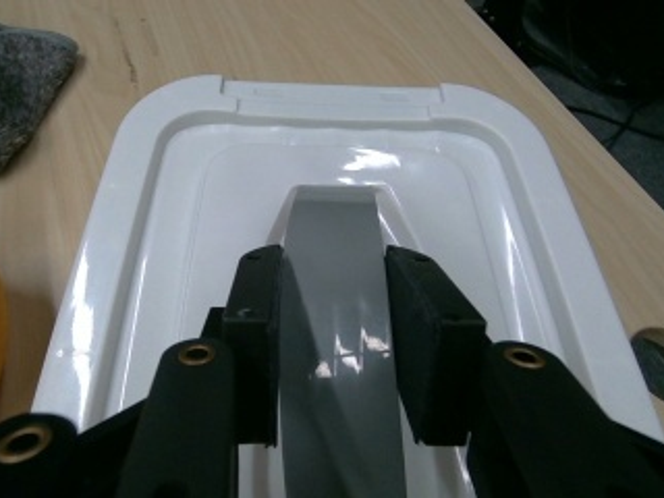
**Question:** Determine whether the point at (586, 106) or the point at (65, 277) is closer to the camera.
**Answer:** The point at (65, 277), by the look of it.

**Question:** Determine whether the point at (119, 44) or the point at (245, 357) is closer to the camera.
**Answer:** The point at (245, 357), by the look of it.

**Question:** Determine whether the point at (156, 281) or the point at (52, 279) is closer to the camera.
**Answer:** The point at (156, 281), by the look of it.

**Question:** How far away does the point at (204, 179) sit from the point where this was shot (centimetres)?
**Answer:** About 17 cm.

